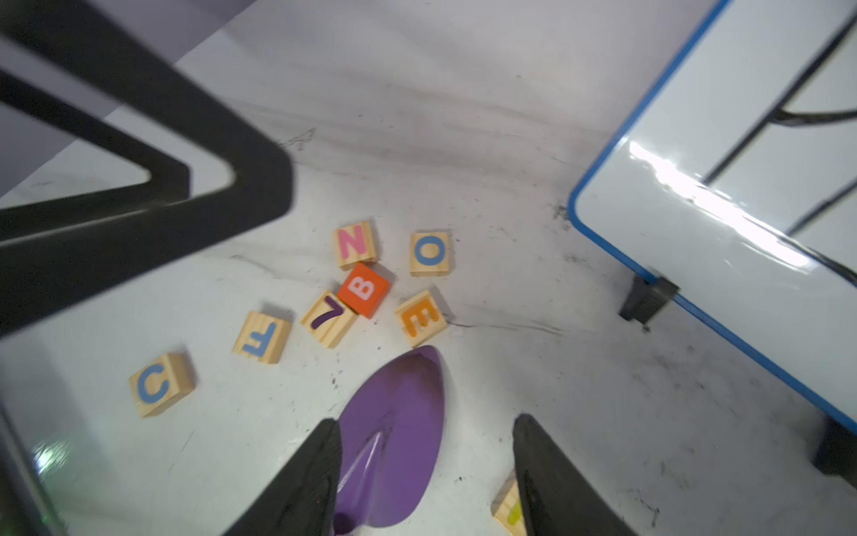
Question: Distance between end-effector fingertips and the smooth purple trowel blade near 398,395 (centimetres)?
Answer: 10.8

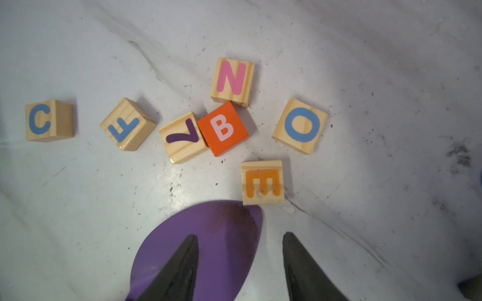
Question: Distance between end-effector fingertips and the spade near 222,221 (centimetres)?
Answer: 3.2

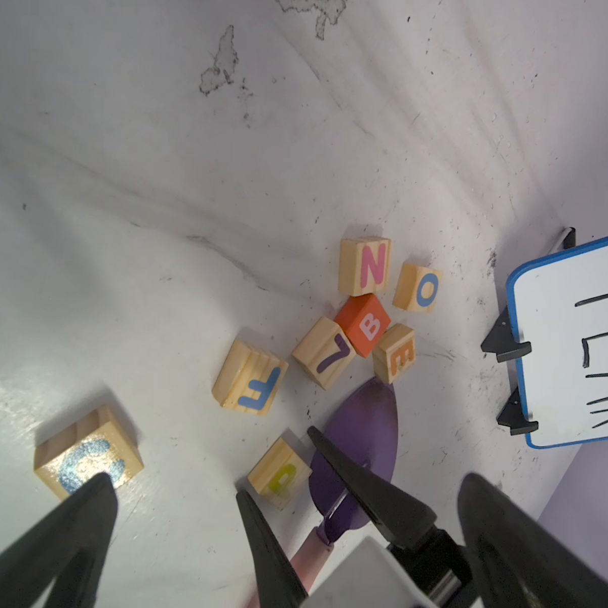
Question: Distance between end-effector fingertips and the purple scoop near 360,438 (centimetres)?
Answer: 15.2

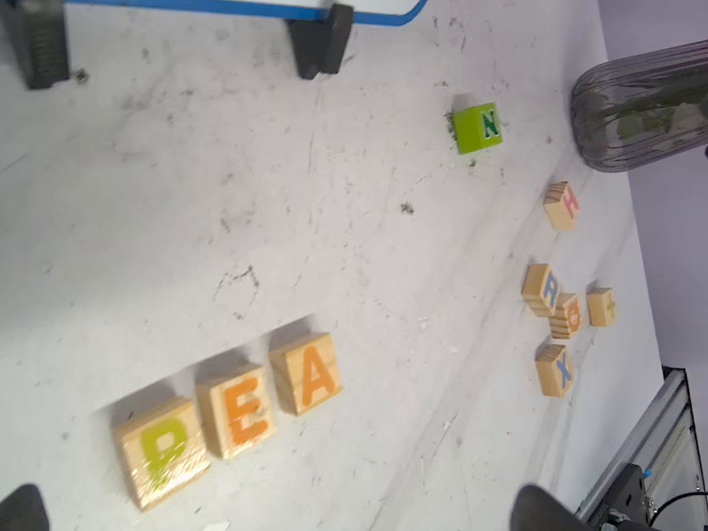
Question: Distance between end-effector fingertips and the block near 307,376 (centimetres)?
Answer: 12.9

